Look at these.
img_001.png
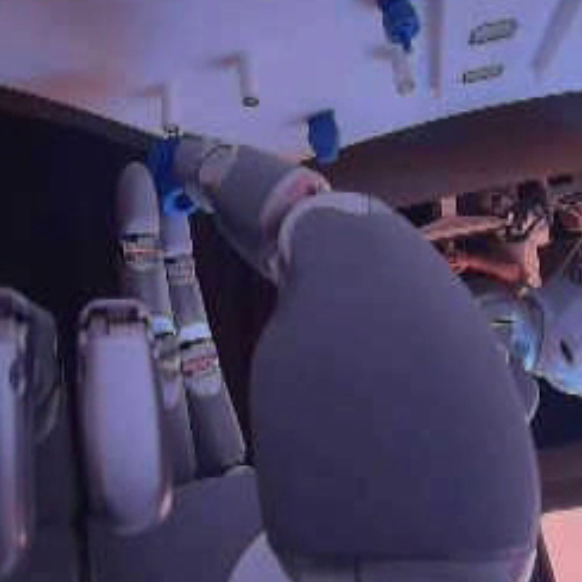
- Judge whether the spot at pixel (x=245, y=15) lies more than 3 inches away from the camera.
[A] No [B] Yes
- B
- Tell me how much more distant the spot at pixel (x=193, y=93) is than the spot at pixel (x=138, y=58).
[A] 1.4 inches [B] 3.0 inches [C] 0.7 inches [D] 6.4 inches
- A
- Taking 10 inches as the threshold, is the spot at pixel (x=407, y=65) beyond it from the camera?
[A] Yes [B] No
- B
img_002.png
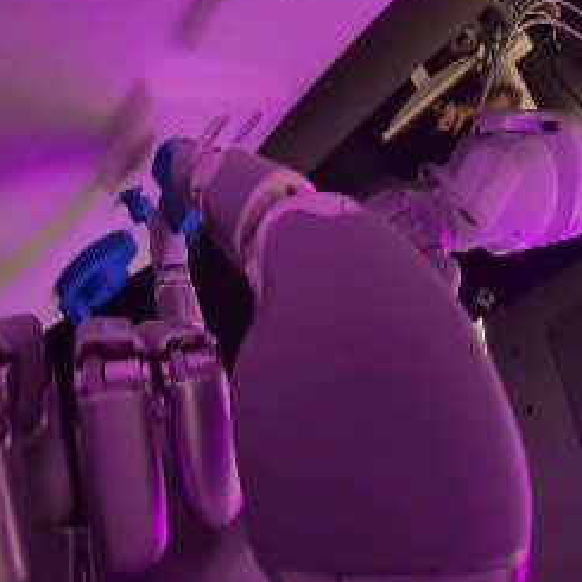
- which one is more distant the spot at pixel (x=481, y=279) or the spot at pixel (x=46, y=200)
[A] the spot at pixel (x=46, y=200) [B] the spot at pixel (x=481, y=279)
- B
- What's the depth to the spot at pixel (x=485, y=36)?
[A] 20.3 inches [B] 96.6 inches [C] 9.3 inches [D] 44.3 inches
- D
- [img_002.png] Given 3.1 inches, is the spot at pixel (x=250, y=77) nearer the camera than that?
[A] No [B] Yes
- A
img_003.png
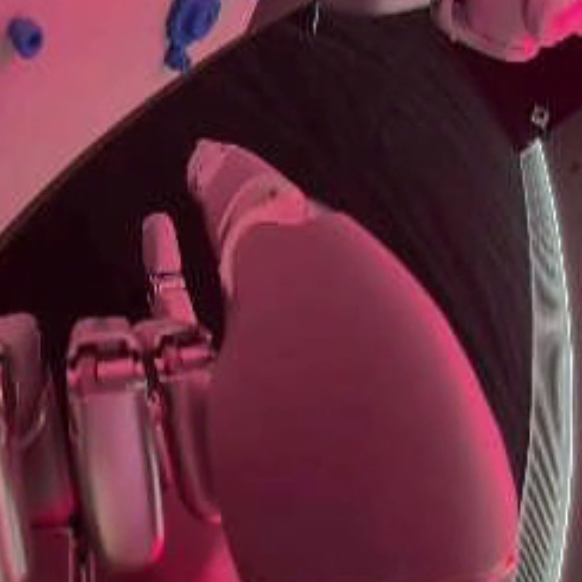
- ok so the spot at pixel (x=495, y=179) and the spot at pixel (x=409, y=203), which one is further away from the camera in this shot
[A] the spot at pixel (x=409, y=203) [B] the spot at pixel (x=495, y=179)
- B
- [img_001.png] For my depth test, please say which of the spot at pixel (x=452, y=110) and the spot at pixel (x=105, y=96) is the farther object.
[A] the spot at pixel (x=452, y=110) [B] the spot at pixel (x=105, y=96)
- A
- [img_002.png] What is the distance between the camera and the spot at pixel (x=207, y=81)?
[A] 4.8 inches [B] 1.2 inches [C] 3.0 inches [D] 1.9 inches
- A
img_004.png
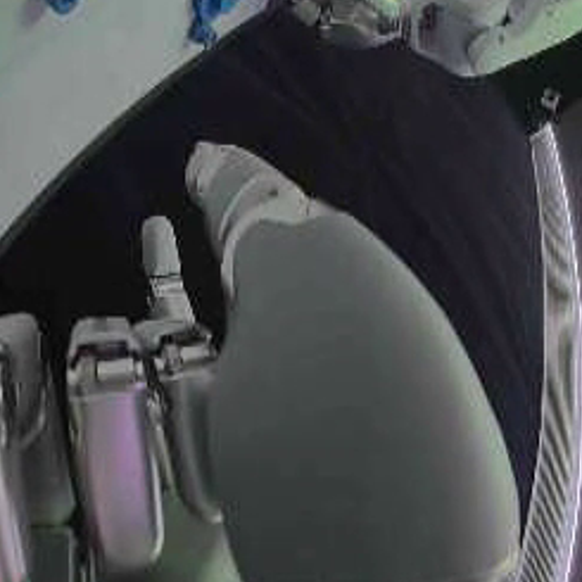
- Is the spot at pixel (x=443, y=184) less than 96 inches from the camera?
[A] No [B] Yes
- B
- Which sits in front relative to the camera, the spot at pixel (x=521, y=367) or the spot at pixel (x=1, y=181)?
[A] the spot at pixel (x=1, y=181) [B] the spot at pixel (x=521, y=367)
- A
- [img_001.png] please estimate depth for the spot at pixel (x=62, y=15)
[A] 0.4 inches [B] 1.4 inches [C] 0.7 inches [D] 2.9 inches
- D
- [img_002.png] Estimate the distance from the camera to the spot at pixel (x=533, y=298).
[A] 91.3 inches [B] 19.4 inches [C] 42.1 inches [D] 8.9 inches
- A
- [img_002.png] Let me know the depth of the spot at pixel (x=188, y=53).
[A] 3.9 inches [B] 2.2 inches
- A
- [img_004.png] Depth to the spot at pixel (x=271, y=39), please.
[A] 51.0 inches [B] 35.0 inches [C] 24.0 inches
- B
